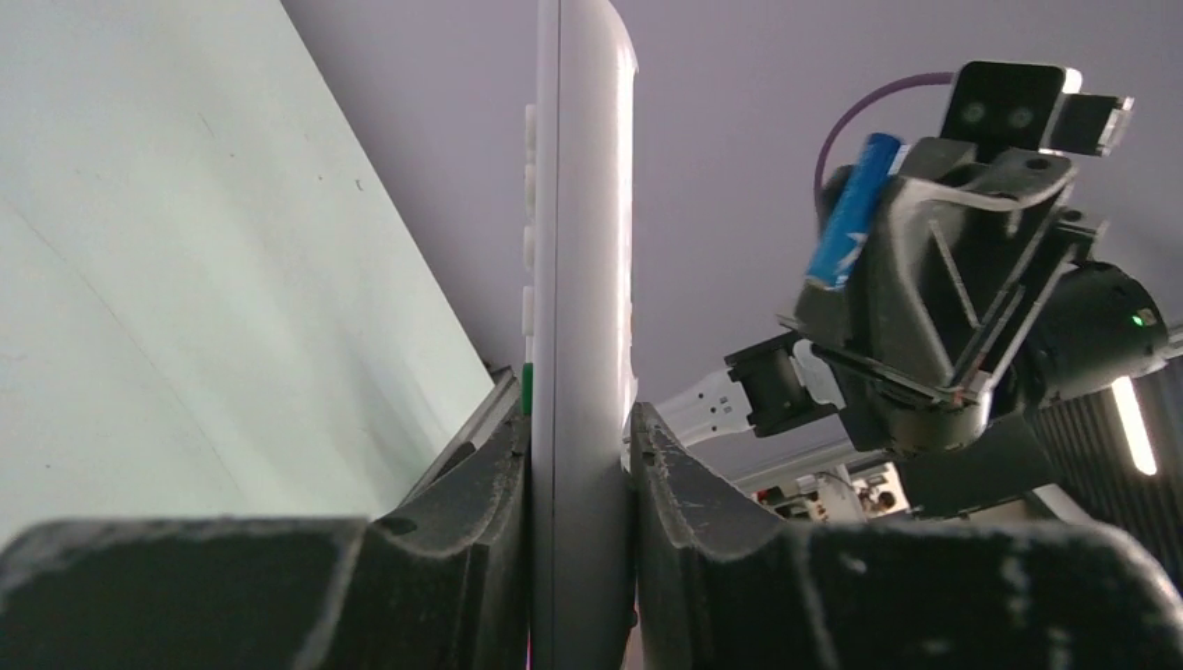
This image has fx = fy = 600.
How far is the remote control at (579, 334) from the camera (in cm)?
11.0
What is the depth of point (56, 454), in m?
0.334
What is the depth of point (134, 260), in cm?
42.3
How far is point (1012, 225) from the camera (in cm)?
20.5
